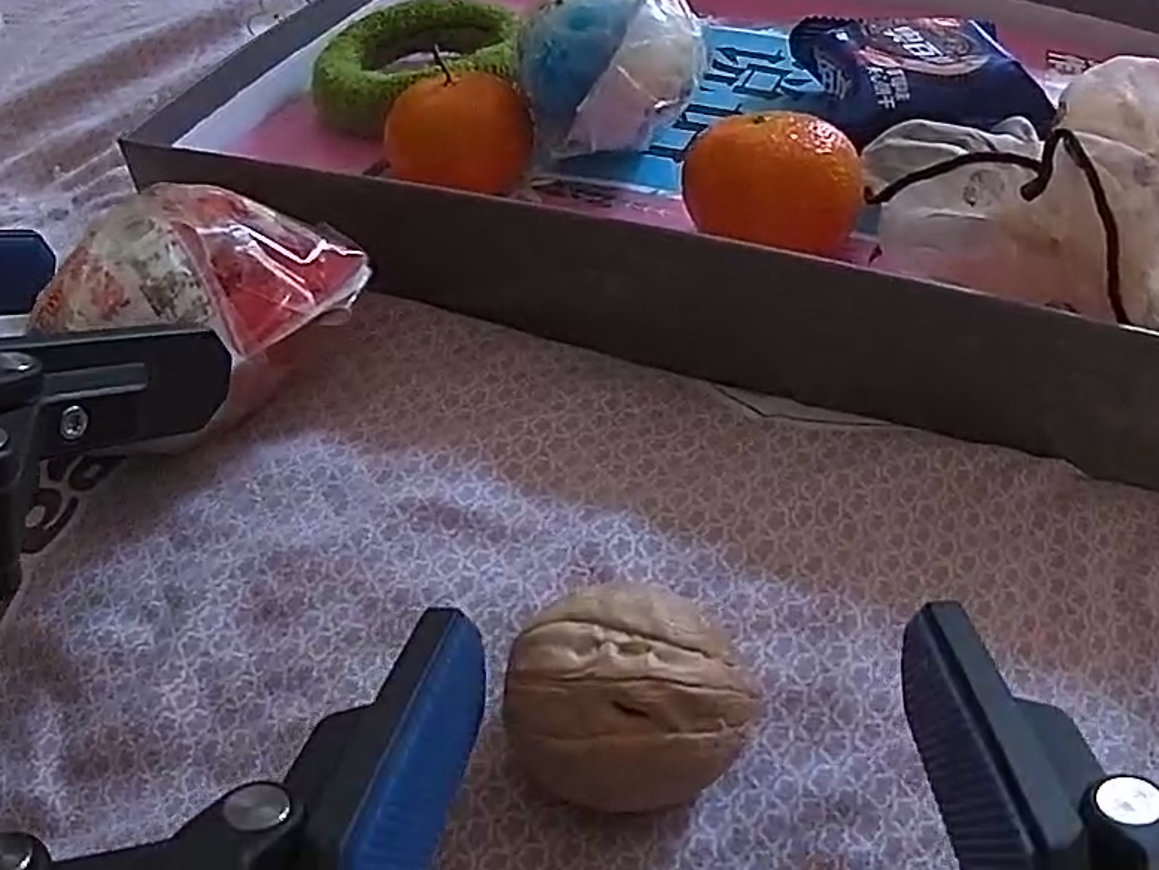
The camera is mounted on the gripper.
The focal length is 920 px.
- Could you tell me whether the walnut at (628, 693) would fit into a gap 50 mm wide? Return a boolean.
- true
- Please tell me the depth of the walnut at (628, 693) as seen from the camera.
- 0.113 m
